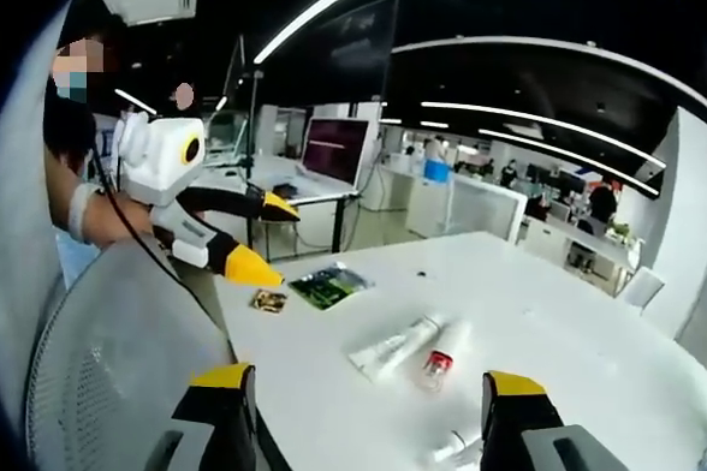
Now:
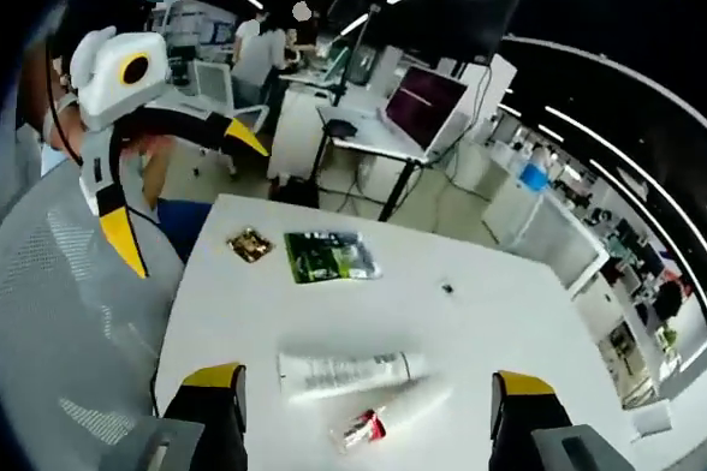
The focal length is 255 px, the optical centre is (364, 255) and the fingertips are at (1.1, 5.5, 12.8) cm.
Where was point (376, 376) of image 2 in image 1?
[419, 334]
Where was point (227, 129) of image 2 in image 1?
[265, 199]
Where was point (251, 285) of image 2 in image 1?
[290, 325]
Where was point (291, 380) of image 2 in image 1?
[369, 364]
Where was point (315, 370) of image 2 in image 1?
[379, 350]
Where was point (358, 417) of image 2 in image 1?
[427, 364]
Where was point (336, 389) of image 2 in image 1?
[401, 355]
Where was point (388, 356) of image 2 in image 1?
[417, 320]
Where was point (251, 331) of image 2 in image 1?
[315, 351]
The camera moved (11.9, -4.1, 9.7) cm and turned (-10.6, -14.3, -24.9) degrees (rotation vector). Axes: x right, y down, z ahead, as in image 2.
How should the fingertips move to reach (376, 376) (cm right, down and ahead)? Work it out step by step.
Match in image 1: (419, 334)
Lens distortion: small
Without the rotation = (419, 334) rotated by (10.6, 14.3, 24.9) degrees = (454, 319)
Parallax in x = 454 - 376 = 78 px
Pixels from centre = 454 - 364 = 90 px
Depth = (focal length * move right - pixels from centre * move ahead) / parallax = (255 * 11.9 - 90 * 9.7) / 78 = (3034.5 - 873) / 78 = 2161.5 / 78 = 27.7 cm
Right of the camera ≈ 1.4 cm
Down from the camera ≈ 14.3 cm
From the fingertips = (right, down, depth) - fingertips = (1.4, 14.3, 27.7) - (1.1, 5.5, 12.8) = (0.3, 8.8, 14.9) cm
Between the fingers? no
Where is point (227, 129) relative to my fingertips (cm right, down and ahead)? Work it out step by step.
Match in image 1: (265, 199)
Lens distortion: too large to triangulate
Depth by eye ≈ 17.3 cm
Right of the camera ≈ -11.5 cm
Down from the camera ≈ -10.7 cm
From the fingertips = (right, down, depth) - fingertips = (-11.5, -10.7, 17.3) - (1.1, 5.5, 12.8) = (-12.6, -16.2, 4.5) cm
Between the fingers? no
